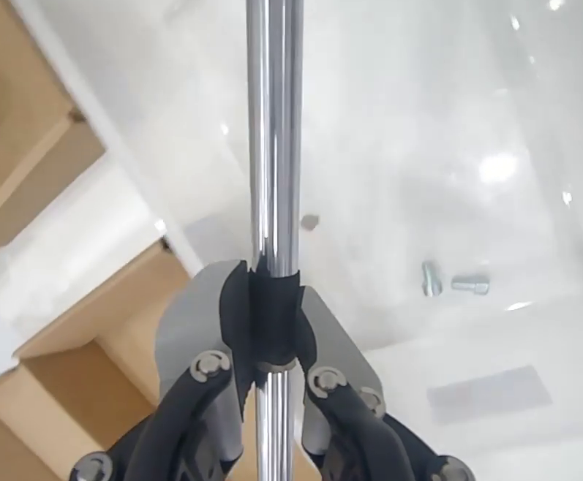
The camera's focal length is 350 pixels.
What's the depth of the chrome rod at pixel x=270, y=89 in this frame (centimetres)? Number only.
11.3
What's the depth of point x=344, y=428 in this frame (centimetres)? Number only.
7.6
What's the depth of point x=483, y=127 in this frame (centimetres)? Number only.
20.8
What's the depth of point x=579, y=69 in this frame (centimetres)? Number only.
18.7
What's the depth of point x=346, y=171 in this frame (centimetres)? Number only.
23.0
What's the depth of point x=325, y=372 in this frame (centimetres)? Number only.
9.1
